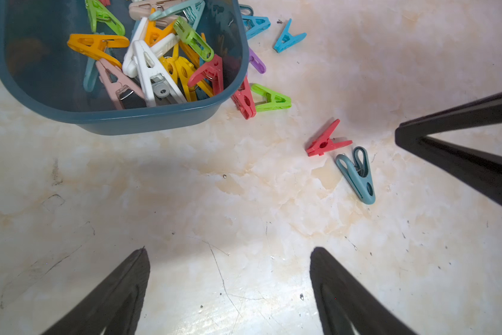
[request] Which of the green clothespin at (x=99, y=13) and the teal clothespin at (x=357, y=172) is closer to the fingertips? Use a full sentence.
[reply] Weighing the teal clothespin at (x=357, y=172) against the green clothespin at (x=99, y=13), the one closer to the hand is the teal clothespin.
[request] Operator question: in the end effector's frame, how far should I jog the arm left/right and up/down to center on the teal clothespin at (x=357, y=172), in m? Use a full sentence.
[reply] To center the teal clothespin at (x=357, y=172) on the tool axis, the gripper moves 0.15 m to the right and 0.04 m down.
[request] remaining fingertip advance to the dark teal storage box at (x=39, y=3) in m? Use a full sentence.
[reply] Only counting the approach direction, the dark teal storage box at (x=39, y=3) is forward of the fingertip plane by 0.13 m.
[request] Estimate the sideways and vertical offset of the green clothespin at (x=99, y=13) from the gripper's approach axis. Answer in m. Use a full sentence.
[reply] To center the green clothespin at (x=99, y=13) on the tool axis, the gripper moves 0.12 m to the left and 0.11 m up.
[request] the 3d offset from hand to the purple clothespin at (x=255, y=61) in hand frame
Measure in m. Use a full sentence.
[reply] In gripper coordinates, the offset from the fingertips to the purple clothespin at (x=255, y=61) is 0.03 m to the right, 0.07 m up and 0.19 m forward.
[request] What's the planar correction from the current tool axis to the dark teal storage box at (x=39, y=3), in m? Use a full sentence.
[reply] To line the gripper up with the dark teal storage box at (x=39, y=3) in its own frame, it should move 0.15 m to the left and 0.11 m up.
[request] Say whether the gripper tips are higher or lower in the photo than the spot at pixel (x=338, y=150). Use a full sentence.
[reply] In the photo, the gripper tips appear lower than the spot at pixel (x=338, y=150).
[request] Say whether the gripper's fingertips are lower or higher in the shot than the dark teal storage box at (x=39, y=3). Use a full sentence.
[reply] In the shot, the gripper's fingertips appear lower than the dark teal storage box at (x=39, y=3).
